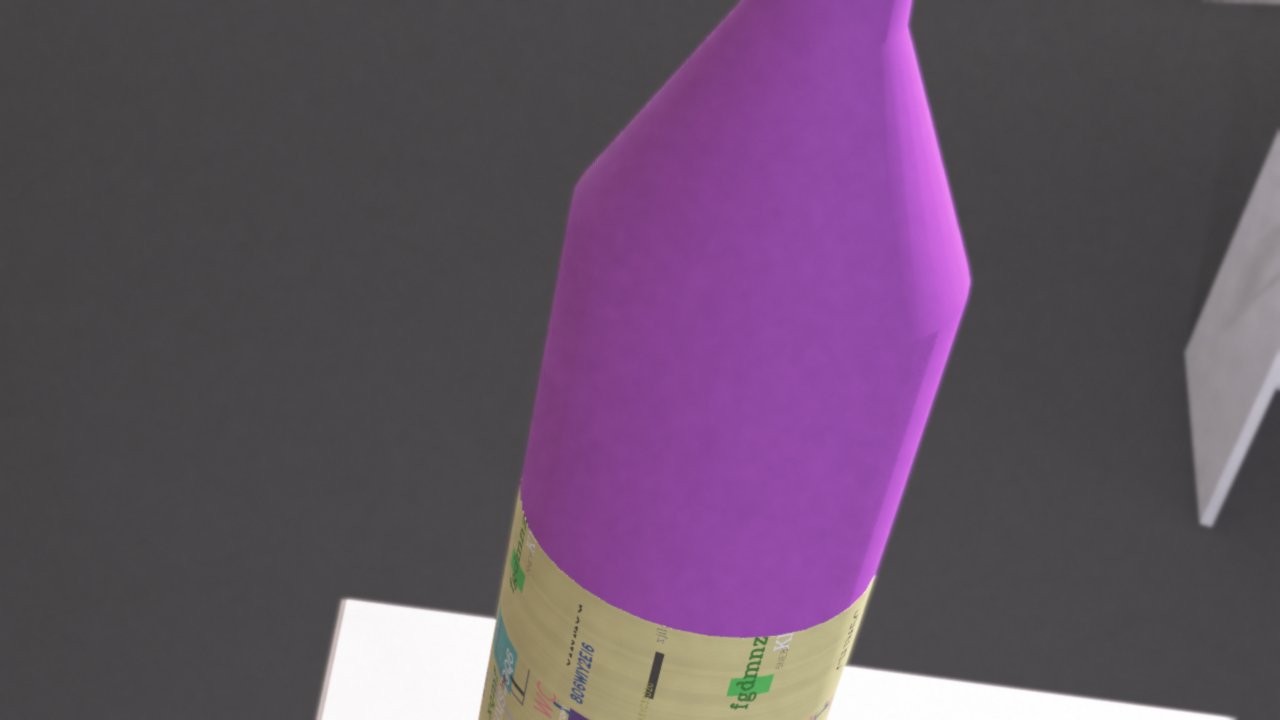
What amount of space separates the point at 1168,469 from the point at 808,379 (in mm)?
1979

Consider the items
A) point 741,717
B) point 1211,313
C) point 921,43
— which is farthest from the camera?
point 921,43

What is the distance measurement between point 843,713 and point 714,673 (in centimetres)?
21.8

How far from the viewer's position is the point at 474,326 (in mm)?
2208

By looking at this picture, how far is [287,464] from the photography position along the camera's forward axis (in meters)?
1.919

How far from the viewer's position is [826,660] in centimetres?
41.2

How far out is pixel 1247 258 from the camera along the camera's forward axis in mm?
2259

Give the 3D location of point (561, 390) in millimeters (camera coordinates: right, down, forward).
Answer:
(-17, 7, 384)

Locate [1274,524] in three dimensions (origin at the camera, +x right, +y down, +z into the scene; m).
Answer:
(0.776, 0.201, 2.164)

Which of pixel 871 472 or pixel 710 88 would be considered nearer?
pixel 710 88

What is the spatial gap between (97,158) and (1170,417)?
1.471m

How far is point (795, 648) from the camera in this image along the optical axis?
39.9 centimetres

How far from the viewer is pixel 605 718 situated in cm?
40.8

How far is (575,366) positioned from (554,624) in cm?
6.7

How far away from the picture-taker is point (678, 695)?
0.399 metres

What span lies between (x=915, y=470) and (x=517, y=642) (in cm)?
173.8

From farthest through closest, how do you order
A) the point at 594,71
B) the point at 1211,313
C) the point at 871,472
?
1. the point at 594,71
2. the point at 1211,313
3. the point at 871,472

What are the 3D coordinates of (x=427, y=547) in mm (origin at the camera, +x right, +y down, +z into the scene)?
(-222, 196, 1847)

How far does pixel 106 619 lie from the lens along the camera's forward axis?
167.9 centimetres

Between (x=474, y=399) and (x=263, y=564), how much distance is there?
0.386m

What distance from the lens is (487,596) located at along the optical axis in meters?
1.802

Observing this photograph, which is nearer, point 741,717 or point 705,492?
point 705,492

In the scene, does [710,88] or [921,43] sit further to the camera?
[921,43]
